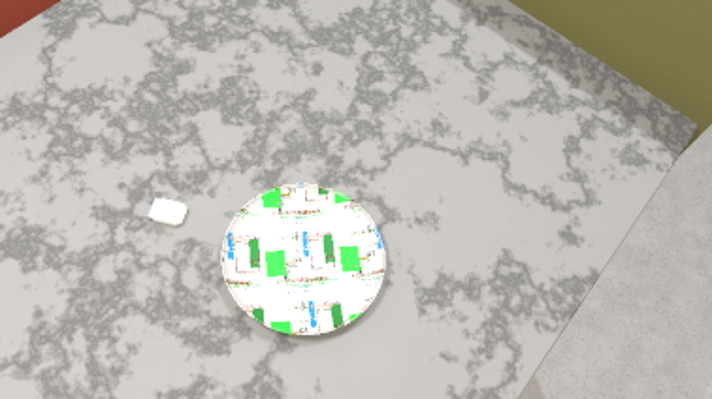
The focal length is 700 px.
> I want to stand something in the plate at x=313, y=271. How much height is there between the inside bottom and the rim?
Around 14 mm.
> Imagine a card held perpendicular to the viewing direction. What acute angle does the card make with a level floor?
Around 29 degrees.
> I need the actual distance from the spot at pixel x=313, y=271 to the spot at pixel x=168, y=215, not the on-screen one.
Around 189 mm.
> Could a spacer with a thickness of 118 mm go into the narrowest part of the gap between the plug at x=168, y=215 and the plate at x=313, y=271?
No.
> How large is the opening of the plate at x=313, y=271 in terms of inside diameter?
Around 193 mm.
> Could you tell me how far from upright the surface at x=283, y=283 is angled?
Around 90 degrees.
